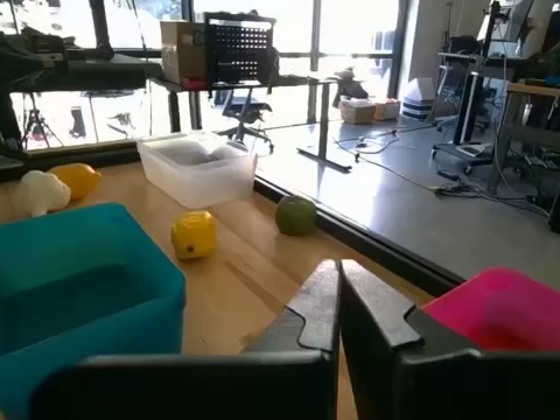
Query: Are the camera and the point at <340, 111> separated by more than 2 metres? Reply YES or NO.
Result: YES
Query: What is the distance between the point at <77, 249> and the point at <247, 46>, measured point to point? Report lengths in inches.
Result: 89.9 inches
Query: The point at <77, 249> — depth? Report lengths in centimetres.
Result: 38.5 centimetres
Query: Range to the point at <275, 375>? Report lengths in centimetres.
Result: 3.4 centimetres
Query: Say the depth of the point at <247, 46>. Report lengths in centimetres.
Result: 240.2 centimetres
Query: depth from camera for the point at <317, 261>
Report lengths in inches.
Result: 16.5 inches
